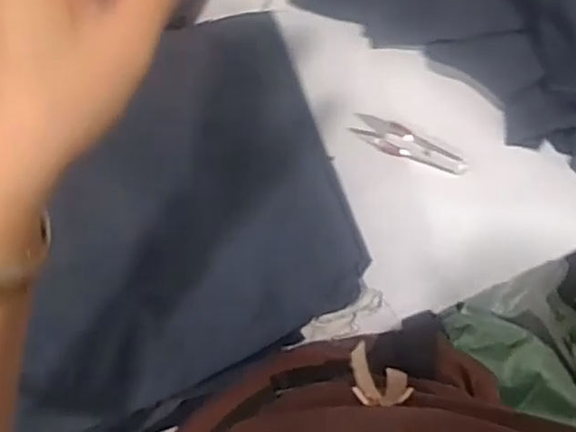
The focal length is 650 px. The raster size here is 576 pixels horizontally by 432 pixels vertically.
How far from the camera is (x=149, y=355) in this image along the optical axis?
507 mm

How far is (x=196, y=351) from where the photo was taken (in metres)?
0.512

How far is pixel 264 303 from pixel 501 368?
88.7 centimetres

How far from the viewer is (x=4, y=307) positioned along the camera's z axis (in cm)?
28.4

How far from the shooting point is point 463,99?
1.854 feet

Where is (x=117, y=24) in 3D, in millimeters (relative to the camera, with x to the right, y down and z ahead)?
(-62, -70, 234)

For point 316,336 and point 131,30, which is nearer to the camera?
point 131,30

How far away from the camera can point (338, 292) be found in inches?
20.93

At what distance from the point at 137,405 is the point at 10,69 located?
33.2cm

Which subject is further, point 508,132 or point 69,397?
point 508,132

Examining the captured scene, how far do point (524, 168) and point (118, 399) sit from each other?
389 mm

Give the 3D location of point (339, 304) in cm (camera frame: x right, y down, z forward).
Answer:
(4.2, 7.2, 53.2)

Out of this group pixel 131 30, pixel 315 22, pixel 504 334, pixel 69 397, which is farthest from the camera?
pixel 504 334

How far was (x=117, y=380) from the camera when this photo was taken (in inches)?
19.75

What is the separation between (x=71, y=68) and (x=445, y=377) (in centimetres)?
36.6

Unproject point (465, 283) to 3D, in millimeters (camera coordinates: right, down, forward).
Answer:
(154, 59, 577)

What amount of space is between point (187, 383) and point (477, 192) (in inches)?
11.65

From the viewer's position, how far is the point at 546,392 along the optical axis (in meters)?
1.274

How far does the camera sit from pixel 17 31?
8.88 inches

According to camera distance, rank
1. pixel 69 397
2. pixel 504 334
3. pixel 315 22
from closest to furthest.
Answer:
pixel 69 397, pixel 315 22, pixel 504 334

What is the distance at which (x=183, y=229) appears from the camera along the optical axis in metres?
0.523

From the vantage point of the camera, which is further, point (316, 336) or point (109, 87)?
point (316, 336)

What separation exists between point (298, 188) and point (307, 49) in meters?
0.124
